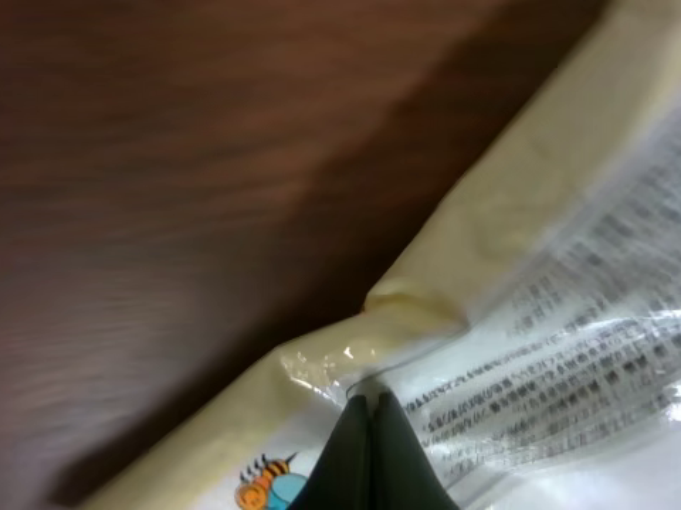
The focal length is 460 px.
### please estimate depth for point <518, 194>
Round it.
10 centimeters.

### how far is it point <410, 374> to point <565, 444>
Round it.
5 centimeters.

### distance from camera to point <406, 44>? Round it.
9 centimeters.

### How far off is point <565, 444> from whoever took this picture? Round it.
12 centimeters.

### Distance of point <466, 221> from the lens? Round it.
11 centimeters.

